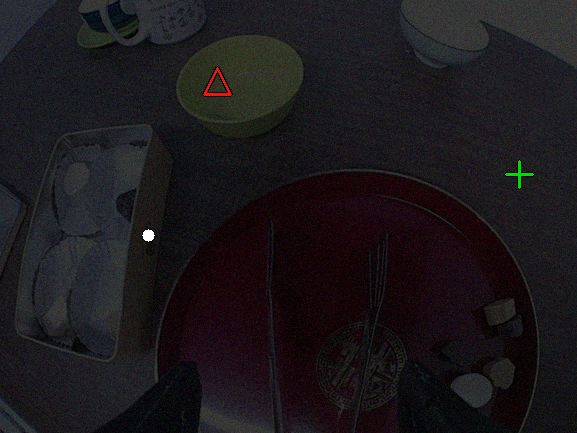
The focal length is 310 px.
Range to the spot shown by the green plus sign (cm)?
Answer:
26.3
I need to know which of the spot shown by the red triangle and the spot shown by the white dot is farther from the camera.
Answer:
spot shown by the red triangle
